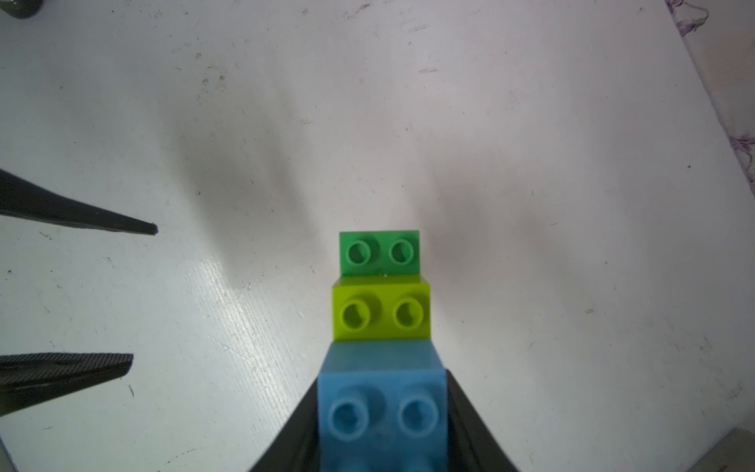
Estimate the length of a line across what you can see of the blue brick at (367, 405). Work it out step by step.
Physical size: about 3.3 cm
Edges: (318, 405), (446, 405)
Apparent size = 446 - 318 = 128 px
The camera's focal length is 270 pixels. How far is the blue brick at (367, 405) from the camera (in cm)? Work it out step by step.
Distance = focal length * physical size / apparent size = 270 * 3.3 / 128 = 7.0 cm
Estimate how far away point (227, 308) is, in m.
0.236
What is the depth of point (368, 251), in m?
0.093
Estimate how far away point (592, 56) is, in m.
0.246
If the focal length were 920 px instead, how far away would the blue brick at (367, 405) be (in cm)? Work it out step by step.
Distance = focal length * physical size / apparent size = 920 * 3.3 / 128 = 23.7 cm
